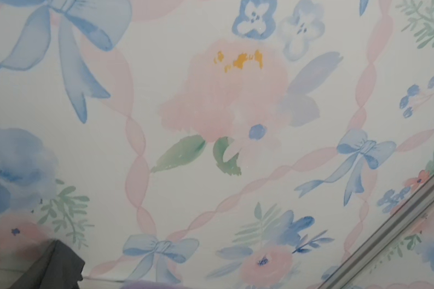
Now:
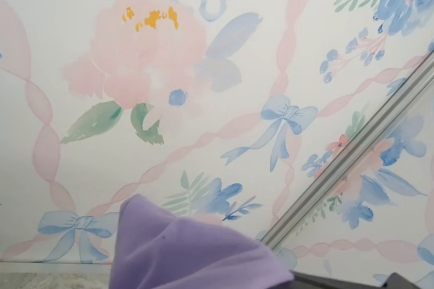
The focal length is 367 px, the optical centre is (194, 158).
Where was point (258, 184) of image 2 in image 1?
[330, 218]
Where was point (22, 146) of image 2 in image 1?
[118, 174]
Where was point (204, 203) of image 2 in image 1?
[276, 234]
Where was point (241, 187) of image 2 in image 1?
[312, 220]
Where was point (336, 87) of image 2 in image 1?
[417, 122]
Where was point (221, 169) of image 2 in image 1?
[294, 202]
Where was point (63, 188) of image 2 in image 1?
[148, 214]
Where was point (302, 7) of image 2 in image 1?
[383, 45]
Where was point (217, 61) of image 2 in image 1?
[296, 97]
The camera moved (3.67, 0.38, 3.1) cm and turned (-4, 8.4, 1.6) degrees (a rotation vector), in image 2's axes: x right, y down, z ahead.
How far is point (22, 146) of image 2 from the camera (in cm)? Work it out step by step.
Same point in image 1: (118, 174)
Lens distortion: small
With the camera's turn undone = (118, 174) rotated by (4, -8.4, -1.6) degrees = (60, 151)
Parallax in x = 60 - 22 = 38 px
Pixels from centre = 60 - 194 = -134 px
Depth = (focal length × move right - pixels from centre × move ahead) / parallax = (367 × 3.67 - (-134) × 3.1) / 38 = (1346.89 - (-415.4)) / 38 = 1762.29 / 38 = 46.4 cm
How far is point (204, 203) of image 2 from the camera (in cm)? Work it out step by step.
Same point in image 1: (276, 234)
Lens distortion: small, but non-square pixels can throw off triangulation
Estimated depth ≈ 73.3 cm
